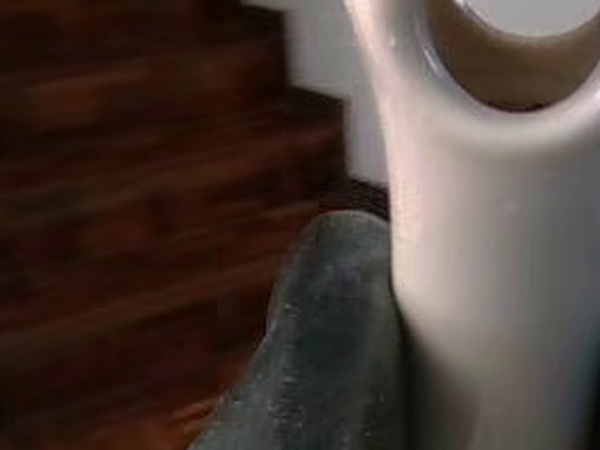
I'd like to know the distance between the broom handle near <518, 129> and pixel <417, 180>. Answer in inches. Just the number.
0.4
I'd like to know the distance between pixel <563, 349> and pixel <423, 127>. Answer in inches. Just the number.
0.9
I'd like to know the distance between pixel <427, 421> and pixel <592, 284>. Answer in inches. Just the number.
0.8
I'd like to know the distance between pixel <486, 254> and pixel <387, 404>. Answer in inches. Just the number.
0.6
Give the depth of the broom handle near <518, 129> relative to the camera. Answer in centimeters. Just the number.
6.3
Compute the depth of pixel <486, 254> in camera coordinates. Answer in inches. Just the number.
2.7
